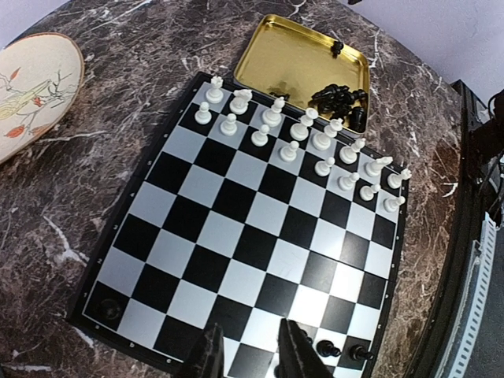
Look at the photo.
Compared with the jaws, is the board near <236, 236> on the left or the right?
Left

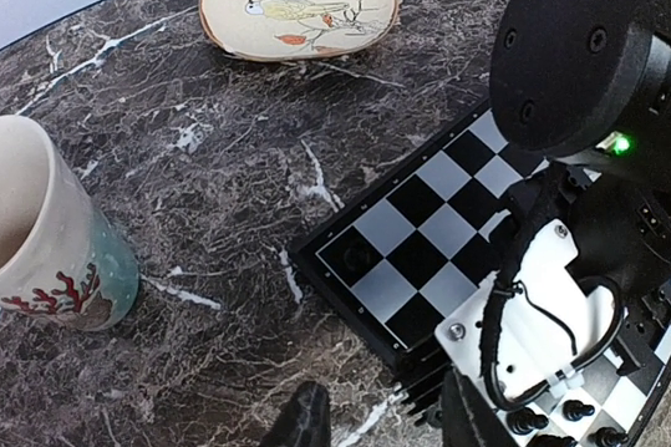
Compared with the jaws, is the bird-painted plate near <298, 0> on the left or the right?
Left

